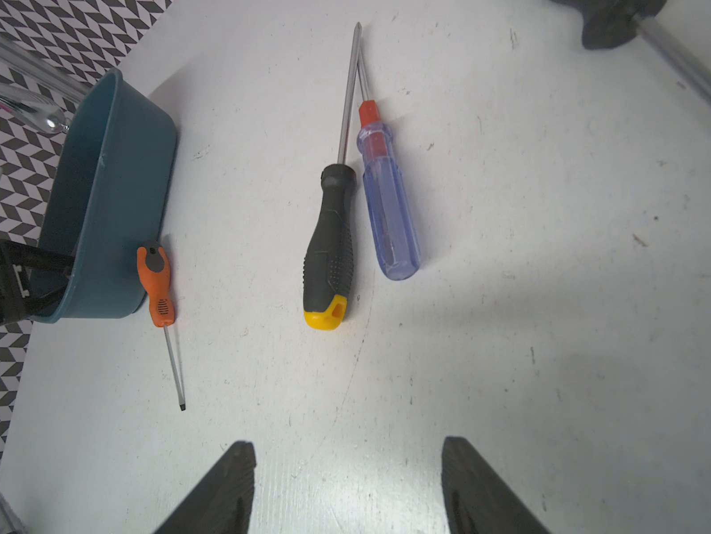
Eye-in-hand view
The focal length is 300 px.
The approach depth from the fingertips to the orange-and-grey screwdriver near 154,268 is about 18.4 cm.
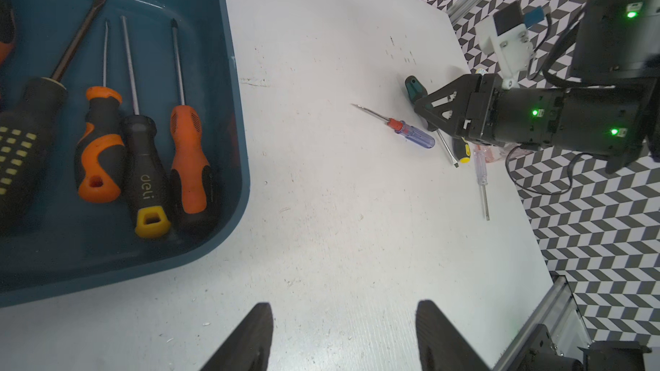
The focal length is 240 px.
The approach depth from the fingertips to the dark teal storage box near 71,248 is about 5.8 cm.
